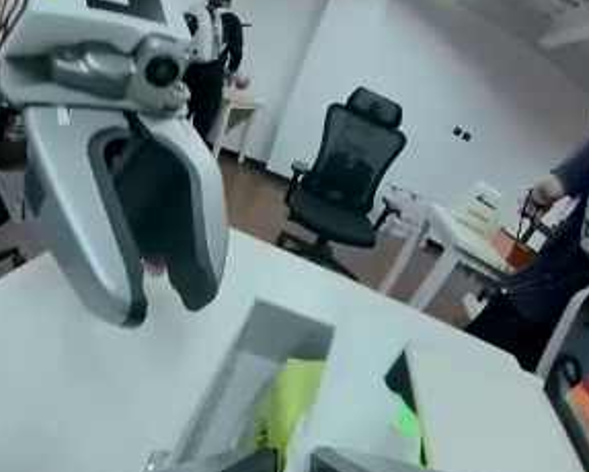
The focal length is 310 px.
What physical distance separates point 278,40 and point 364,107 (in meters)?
2.291

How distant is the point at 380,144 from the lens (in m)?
1.944

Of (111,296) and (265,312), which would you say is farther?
(265,312)

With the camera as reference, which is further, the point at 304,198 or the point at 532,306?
the point at 304,198

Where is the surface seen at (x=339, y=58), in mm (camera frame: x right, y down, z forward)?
(507, -2048, 3422)

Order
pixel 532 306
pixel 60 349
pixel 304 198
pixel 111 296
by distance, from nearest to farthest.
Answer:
pixel 111 296 < pixel 60 349 < pixel 532 306 < pixel 304 198

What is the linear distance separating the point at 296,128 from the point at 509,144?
8.321 ft

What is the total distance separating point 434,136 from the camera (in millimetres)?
3453

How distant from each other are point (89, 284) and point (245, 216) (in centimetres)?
248.2

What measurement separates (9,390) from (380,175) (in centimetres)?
204.2

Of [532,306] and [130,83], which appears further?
[532,306]

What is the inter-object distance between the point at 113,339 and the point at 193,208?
14.0cm

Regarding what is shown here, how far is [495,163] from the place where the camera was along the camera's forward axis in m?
3.369

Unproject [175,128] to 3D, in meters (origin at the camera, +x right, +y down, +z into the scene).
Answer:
(-0.065, -0.061, 0.166)

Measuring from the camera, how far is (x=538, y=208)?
37.81 inches

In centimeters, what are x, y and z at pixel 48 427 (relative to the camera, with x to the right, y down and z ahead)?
(-14.9, 10.7, 13.1)

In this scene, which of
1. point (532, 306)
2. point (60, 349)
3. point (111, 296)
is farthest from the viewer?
point (532, 306)

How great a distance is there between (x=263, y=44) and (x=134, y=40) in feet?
13.353

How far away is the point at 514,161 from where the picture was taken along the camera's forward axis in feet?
10.892

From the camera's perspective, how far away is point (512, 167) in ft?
10.958

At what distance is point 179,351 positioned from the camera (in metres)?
0.222

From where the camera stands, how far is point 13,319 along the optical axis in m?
0.186

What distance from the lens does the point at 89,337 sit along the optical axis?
0.663 ft
